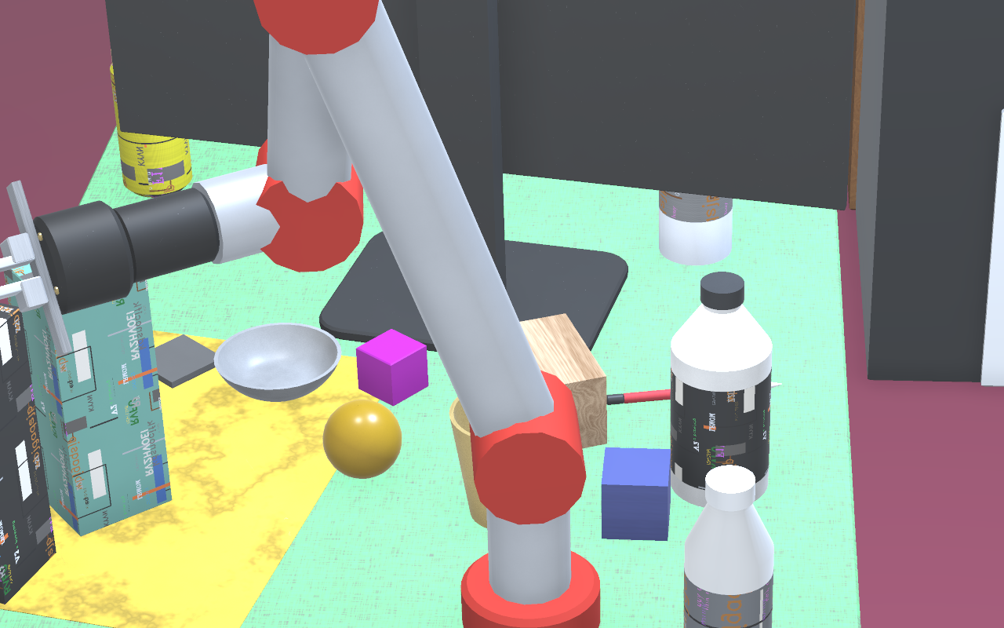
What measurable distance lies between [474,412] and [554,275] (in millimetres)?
495

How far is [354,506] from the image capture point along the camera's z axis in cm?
182.8

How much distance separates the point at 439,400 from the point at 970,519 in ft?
4.386

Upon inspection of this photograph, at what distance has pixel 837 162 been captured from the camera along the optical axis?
6.280 ft

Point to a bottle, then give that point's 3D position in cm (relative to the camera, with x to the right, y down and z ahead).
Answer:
[729,557], at (13.7, 14.7, 155.7)

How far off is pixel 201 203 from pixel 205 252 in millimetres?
30

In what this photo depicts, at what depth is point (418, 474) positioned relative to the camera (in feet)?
6.104

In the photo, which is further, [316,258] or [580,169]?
[580,169]

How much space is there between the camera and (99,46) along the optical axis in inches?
171.79

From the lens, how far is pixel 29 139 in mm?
4071

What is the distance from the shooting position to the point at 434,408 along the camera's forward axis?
1.935 metres

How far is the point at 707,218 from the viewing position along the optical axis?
208.7 centimetres

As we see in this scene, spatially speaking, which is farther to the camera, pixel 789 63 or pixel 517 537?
pixel 789 63

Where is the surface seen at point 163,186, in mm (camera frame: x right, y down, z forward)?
(-291, -110, 2227)

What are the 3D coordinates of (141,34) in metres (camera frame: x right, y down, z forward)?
(-0.283, -0.219, 2.029)

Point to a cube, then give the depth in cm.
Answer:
(635, 494), 176.4 cm

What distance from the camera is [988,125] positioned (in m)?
3.188

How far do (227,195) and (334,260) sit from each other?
8.0cm

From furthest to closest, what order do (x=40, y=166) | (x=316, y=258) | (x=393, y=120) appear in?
(x=40, y=166) → (x=316, y=258) → (x=393, y=120)
